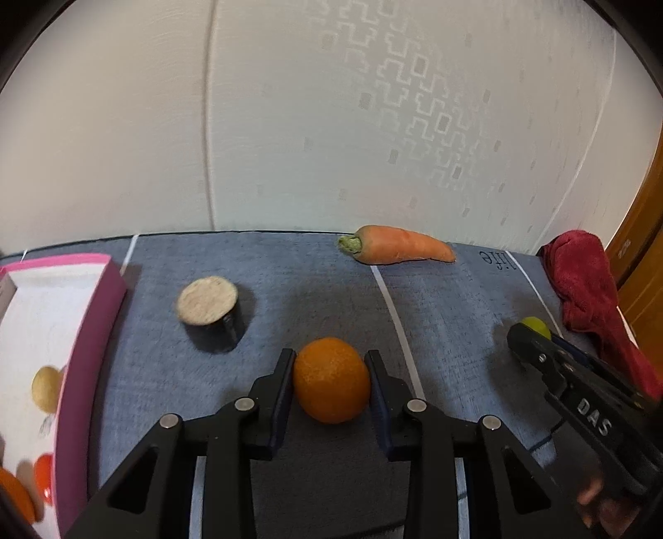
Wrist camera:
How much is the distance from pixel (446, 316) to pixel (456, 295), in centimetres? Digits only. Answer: 2.7
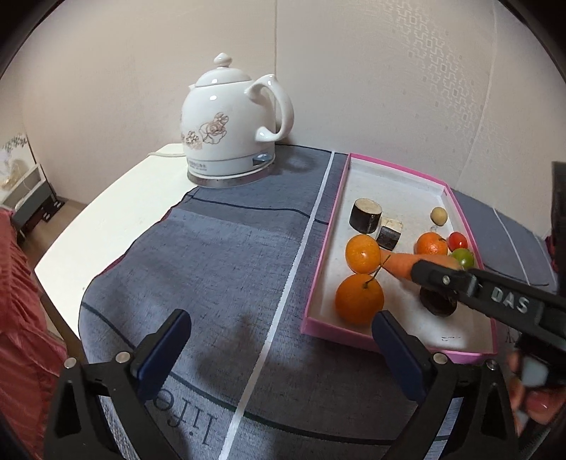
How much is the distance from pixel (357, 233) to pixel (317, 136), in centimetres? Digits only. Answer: 24.1
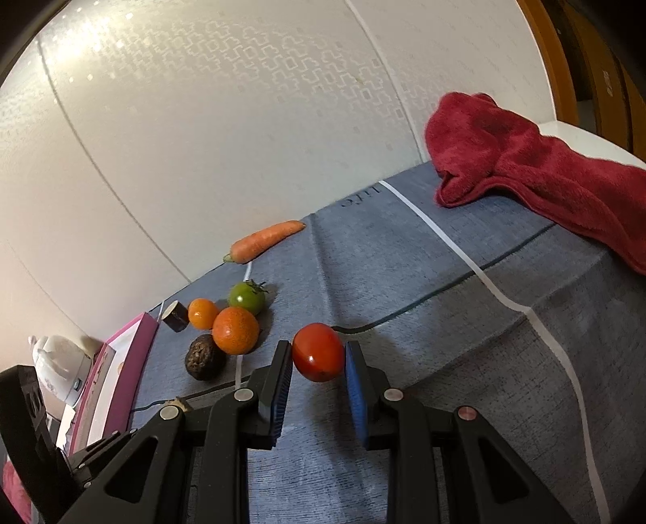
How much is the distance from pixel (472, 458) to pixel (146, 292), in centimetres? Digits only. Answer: 46.5
